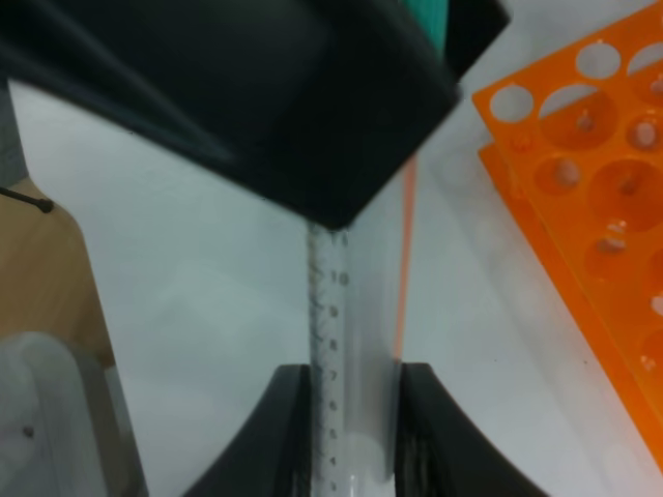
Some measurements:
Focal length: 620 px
In this photo, of the point at 545,401 and the point at 299,287, the one closer to the camera is the point at 545,401.
In this photo, of the point at 70,199 and the point at 191,429, the one closer to the camera is the point at 191,429.
In this photo, of the point at 230,205 and the point at 524,280, the one closer to the camera is the point at 524,280.
